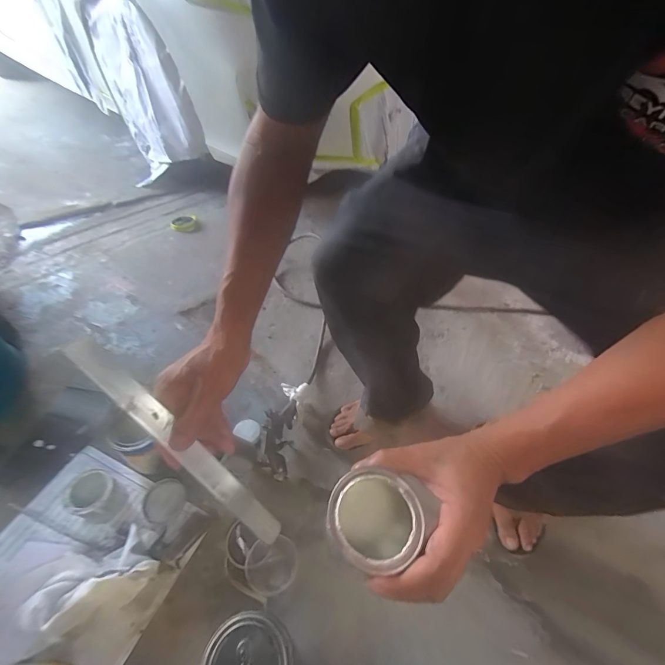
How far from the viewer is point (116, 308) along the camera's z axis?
102.2cm

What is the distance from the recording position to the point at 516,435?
0.989 feet

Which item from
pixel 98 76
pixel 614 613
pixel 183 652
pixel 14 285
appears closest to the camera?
pixel 183 652

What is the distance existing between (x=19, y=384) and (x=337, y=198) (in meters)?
1.117

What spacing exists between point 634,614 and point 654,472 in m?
0.423

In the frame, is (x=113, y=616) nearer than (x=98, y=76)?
Yes

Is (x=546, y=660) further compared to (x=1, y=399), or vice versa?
(x=1, y=399)

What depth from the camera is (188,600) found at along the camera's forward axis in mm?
567

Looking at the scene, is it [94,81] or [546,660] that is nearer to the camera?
[546,660]

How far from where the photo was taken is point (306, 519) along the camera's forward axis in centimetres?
66.0

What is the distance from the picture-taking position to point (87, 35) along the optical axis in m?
1.387

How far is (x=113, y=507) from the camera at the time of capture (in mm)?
644

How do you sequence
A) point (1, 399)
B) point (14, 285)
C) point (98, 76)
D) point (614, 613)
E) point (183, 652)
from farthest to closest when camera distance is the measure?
point (98, 76) → point (14, 285) → point (1, 399) → point (614, 613) → point (183, 652)

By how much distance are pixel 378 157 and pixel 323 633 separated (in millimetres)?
1385

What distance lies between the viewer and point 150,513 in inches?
25.38

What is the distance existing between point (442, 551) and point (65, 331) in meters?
1.075

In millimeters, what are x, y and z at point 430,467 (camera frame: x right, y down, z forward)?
(83, 115, 293)

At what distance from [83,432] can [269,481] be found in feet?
1.428

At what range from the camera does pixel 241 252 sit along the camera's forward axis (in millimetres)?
387

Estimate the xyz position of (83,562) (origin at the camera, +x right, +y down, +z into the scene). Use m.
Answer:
(-0.410, 0.379, 0.570)

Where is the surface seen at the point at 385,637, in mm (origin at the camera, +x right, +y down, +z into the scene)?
(85, 487, 552)

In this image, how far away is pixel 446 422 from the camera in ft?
2.823

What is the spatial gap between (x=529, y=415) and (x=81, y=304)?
1.188 meters
